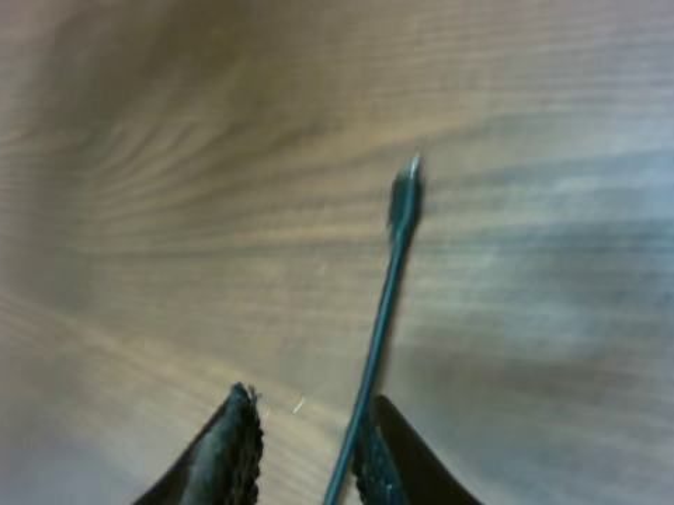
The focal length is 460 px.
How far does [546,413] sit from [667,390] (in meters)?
0.033

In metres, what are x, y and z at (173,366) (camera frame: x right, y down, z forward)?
(-0.085, 0.059, 0.233)

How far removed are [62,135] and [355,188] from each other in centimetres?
24.5

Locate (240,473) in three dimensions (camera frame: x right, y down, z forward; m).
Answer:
(-0.014, 0.033, 0.067)

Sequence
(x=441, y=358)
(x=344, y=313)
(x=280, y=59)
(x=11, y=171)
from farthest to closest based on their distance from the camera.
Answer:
(x=11, y=171), (x=280, y=59), (x=344, y=313), (x=441, y=358)

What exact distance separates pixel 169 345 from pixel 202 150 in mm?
105

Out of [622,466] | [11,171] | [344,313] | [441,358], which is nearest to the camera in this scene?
[622,466]

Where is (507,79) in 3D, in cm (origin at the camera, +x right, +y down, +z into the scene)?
(6.1, -6.3, 16.6)

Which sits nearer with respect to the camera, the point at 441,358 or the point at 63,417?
the point at 441,358

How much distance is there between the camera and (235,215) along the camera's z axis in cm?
22.3

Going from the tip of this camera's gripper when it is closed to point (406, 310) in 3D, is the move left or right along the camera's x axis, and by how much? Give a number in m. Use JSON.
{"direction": "right", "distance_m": 0.030}

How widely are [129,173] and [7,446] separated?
0.214 m

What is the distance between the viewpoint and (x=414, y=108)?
0.182 m

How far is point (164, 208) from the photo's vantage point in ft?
0.820

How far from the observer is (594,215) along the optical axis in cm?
14.7

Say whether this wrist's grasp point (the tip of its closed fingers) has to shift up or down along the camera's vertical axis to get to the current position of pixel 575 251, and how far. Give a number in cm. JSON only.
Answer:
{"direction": "up", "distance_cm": 3.5}

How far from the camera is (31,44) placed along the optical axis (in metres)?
0.356

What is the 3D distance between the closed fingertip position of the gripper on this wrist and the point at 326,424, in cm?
9.8

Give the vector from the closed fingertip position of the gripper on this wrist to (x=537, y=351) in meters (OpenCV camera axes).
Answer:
(0.069, -0.002, 0.056)

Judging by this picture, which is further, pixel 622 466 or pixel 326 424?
pixel 326 424

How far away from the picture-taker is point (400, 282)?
0.177 meters

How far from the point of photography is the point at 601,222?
0.146m

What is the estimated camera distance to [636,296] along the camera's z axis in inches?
5.49

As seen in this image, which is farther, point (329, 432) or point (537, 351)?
point (329, 432)

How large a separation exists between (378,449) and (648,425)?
0.330 ft

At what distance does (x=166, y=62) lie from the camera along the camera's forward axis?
10.43 inches

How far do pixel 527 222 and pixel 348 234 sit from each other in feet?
0.225
